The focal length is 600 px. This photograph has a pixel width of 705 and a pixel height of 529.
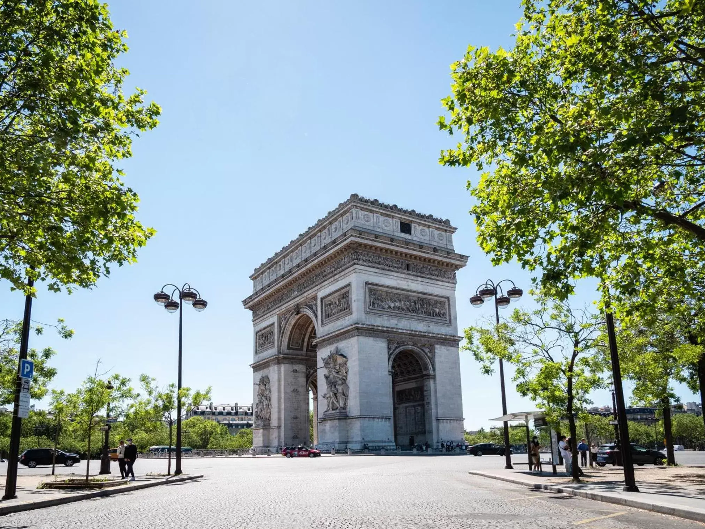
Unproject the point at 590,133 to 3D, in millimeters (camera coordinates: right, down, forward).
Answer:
(4590, -2531, 11571)

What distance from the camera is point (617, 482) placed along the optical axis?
18780 millimetres

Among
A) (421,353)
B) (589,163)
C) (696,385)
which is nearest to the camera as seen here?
(589,163)

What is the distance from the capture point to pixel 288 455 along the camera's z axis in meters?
47.4

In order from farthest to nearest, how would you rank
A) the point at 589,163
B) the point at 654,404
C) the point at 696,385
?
the point at 654,404, the point at 696,385, the point at 589,163

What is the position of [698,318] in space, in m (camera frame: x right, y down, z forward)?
(11.39, 1.79, 19.75)

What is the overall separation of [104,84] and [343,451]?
34190 millimetres

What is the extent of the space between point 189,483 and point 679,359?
17645mm

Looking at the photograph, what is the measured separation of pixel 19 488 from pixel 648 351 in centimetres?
2638

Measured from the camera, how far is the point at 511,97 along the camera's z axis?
43.7 feet

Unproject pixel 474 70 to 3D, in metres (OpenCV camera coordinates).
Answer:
(2.72, -4.34, 13.41)

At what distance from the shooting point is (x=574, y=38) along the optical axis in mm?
11553

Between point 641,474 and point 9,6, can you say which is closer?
point 9,6

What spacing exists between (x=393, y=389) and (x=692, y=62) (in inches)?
1683

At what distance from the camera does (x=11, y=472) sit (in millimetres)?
15061

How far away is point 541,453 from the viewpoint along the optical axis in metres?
43.9

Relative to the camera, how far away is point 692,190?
48.3 feet

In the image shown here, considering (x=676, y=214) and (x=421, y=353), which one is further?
(x=421, y=353)

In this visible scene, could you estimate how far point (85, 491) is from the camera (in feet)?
58.7

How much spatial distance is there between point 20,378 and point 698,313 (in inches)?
805

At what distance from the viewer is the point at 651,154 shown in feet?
38.5

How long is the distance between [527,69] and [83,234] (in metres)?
10.4

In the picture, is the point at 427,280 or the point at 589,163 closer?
the point at 589,163
